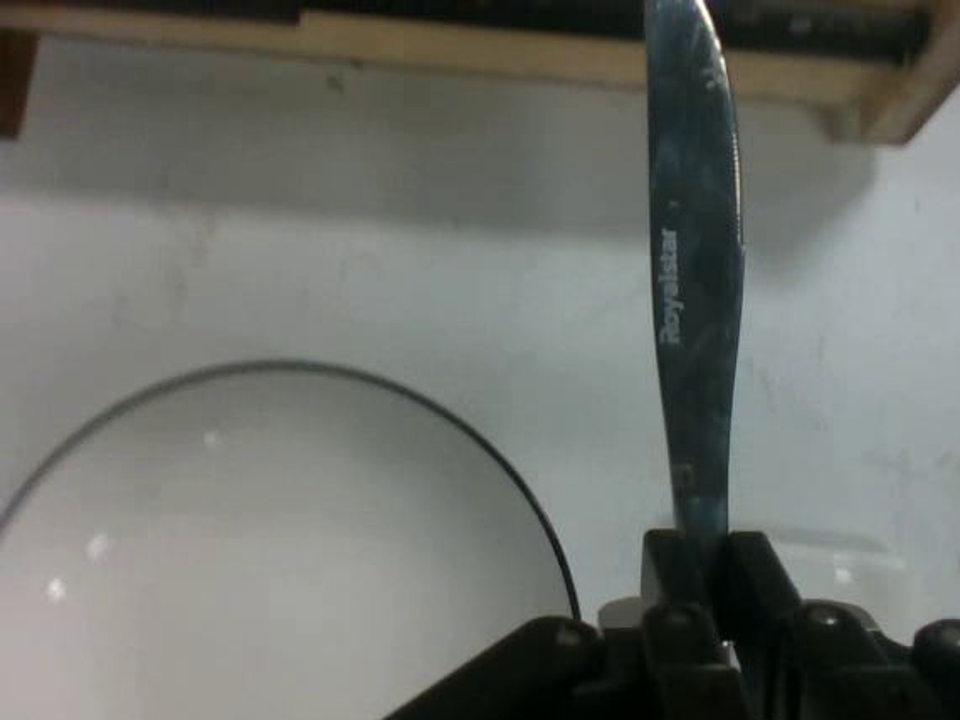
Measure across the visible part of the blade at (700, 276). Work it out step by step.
Actual size: about 1.5 cm
Edge pixels: (653, 278), (742, 276)
Apparent size = sqrt((742 - 653)^2 + (278 - 276)^2) = 89 px
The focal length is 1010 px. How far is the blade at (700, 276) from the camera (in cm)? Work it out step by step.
Distance from the camera = focal length * actual size / apparent size = 1010 * 1.5 / 89 = 17.0 cm
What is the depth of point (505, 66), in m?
0.313
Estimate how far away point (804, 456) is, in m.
0.327
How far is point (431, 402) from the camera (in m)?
0.305
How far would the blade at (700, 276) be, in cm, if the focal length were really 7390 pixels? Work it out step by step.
Distance from the camera = focal length * actual size / apparent size = 7390 * 1.5 / 89 = 124.6 cm
